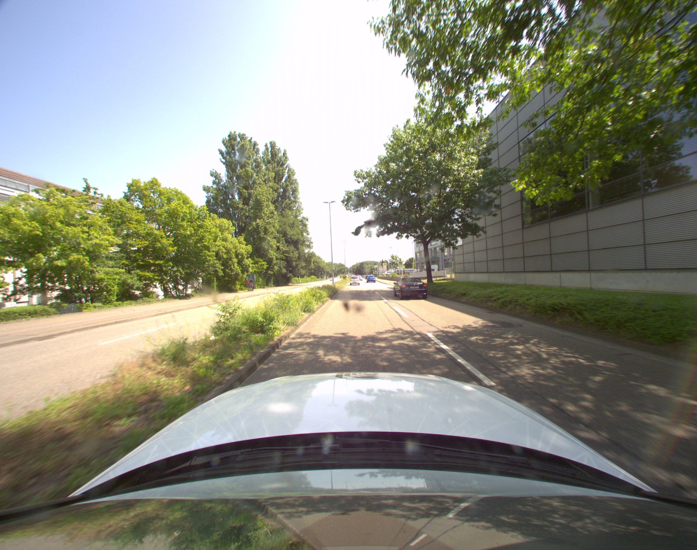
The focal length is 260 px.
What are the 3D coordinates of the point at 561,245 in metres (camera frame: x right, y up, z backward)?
(13.13, 1.71, -16.45)

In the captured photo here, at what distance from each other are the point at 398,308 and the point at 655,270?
37.2 feet

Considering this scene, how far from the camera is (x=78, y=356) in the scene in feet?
19.7

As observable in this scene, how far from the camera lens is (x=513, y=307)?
922 cm

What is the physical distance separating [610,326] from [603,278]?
11.3 meters

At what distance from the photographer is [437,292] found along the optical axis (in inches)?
691

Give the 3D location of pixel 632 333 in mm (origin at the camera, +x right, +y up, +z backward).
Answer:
(5561, -1180, -5198)

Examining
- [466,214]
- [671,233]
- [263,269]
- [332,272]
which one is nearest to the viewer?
[671,233]

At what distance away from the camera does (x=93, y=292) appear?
18.1 meters

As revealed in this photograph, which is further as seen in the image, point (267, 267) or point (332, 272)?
point (267, 267)

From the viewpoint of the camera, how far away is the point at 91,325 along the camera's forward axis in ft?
35.7

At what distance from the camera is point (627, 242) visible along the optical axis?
1258cm

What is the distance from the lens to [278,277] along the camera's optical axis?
173 ft

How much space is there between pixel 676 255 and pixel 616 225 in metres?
2.88

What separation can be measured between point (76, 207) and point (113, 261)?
4616 millimetres

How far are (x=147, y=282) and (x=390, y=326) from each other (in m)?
23.6

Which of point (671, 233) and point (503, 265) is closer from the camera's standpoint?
point (671, 233)

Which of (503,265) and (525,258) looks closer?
(525,258)

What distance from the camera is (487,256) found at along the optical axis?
25679 mm

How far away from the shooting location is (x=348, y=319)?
8.98m

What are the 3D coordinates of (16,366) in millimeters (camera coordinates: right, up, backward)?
(-7076, -1940, -5478)

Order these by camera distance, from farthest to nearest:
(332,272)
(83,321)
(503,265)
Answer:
(332,272)
(503,265)
(83,321)

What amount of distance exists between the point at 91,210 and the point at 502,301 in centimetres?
2573
